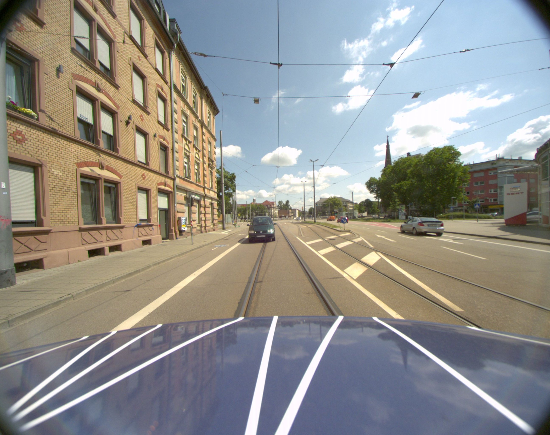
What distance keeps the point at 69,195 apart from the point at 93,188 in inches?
118

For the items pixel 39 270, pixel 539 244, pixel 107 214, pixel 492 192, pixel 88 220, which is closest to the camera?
pixel 39 270

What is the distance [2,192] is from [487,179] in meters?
94.0

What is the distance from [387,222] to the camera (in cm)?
3743

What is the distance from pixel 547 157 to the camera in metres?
15.8

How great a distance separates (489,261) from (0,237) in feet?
45.4

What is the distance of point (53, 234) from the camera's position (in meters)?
6.37

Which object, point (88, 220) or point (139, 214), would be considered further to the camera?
point (139, 214)

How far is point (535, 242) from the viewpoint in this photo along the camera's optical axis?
10104 millimetres

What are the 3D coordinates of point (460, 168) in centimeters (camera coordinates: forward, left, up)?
(4630, -4433, 1211)

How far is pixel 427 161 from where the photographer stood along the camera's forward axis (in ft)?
166

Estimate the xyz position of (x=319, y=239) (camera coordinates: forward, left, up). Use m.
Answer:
(13.32, -3.02, -1.37)

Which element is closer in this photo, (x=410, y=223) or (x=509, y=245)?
(x=509, y=245)

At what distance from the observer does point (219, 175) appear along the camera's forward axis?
30563 millimetres

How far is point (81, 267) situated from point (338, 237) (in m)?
13.5

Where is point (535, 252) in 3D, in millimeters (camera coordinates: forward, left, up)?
(8140, -10938, -1361)

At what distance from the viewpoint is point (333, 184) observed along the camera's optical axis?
81.4ft

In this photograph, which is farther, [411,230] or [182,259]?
[411,230]

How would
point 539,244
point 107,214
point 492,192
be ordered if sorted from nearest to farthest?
1. point 107,214
2. point 539,244
3. point 492,192

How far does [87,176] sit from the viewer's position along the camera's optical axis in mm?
7575

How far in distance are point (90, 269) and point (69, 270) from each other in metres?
0.63

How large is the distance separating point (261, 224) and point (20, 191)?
11.4m

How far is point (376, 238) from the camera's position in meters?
13.7
